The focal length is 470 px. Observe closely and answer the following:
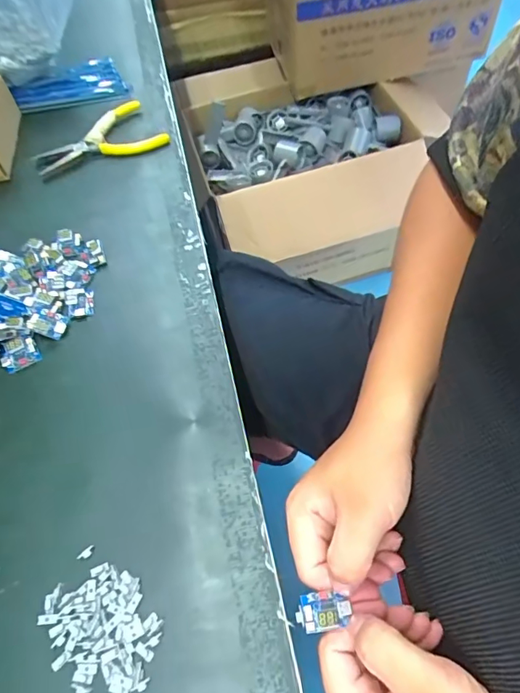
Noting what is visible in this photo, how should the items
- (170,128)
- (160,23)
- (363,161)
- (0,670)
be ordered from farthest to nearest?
(160,23), (363,161), (170,128), (0,670)

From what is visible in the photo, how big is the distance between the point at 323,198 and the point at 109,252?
699 mm

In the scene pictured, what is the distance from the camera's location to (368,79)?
118.5cm

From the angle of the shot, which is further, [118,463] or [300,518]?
[118,463]

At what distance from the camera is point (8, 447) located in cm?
35.8

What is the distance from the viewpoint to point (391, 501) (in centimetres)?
29.6

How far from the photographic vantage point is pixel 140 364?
1.311ft

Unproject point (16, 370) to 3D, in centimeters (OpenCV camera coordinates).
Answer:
(-20.8, 2.1, 40.2)

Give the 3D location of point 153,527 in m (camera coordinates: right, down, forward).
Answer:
(-0.073, 0.123, 0.322)

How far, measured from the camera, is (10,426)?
0.37 meters

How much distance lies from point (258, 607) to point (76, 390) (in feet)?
0.71

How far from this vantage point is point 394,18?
41.77 inches

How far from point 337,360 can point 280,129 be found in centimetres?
93.6

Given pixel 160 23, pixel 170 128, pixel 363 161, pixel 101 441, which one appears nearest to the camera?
pixel 101 441

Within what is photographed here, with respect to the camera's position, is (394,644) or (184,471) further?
(184,471)

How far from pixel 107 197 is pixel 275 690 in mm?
464

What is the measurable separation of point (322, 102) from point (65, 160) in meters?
0.87

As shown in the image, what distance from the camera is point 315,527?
314 mm

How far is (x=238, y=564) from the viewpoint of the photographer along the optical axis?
307 mm

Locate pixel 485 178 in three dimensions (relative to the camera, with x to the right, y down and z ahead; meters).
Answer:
(0.158, -0.118, 0.331)

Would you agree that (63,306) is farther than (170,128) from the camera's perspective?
No

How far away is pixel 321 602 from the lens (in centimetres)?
29.7

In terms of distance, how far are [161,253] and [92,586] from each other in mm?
294
